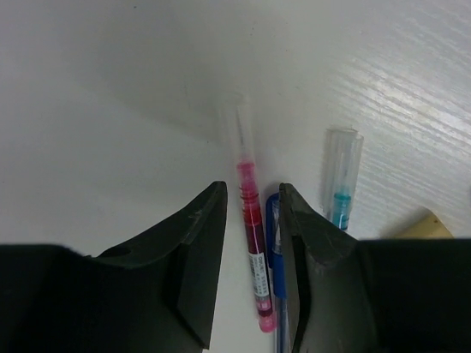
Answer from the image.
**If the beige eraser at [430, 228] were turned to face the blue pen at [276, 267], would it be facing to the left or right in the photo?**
Left

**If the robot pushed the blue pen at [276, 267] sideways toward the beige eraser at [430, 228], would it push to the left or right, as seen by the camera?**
Right

